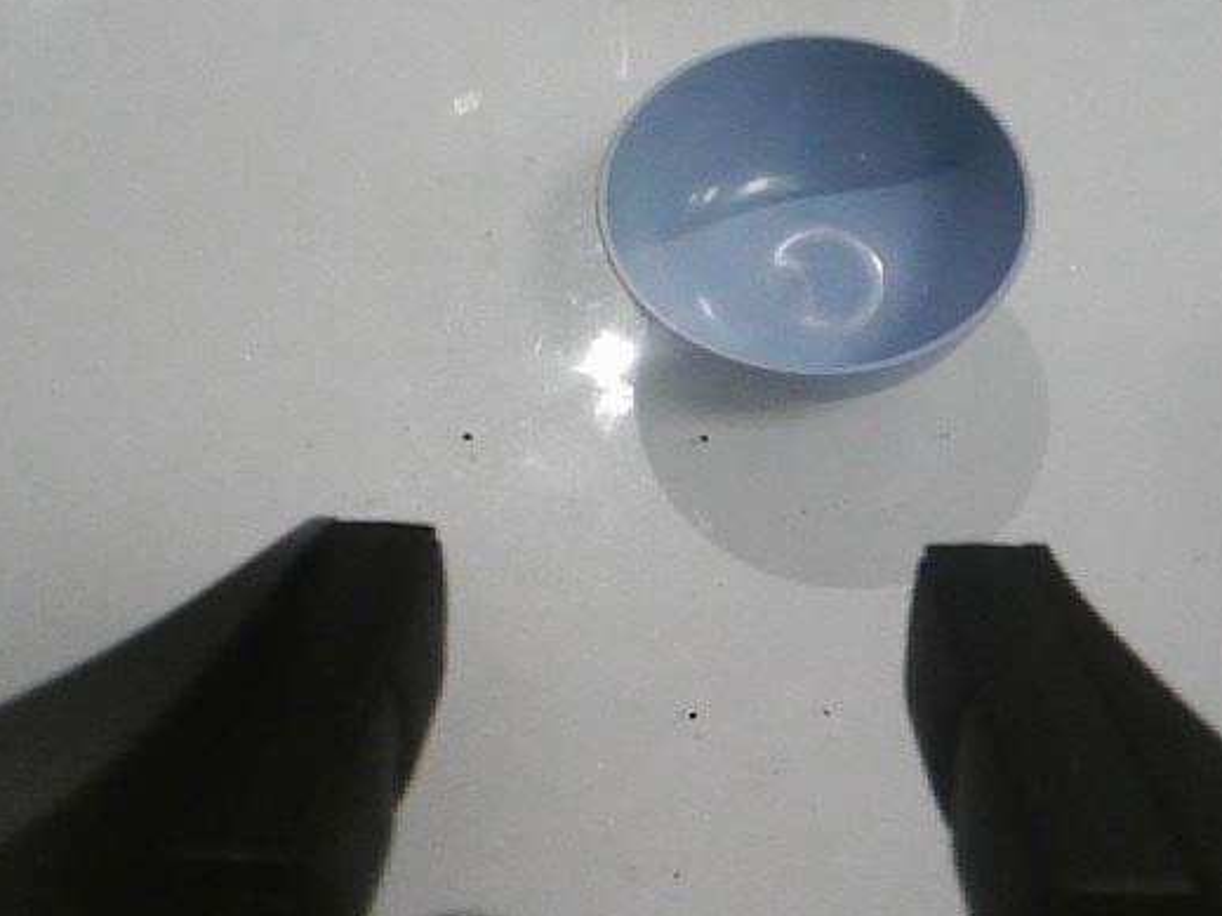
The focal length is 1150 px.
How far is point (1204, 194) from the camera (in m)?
0.417
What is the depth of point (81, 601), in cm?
35.8
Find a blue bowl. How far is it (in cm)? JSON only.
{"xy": [815, 215], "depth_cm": 41.0}
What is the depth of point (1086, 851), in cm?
7.4
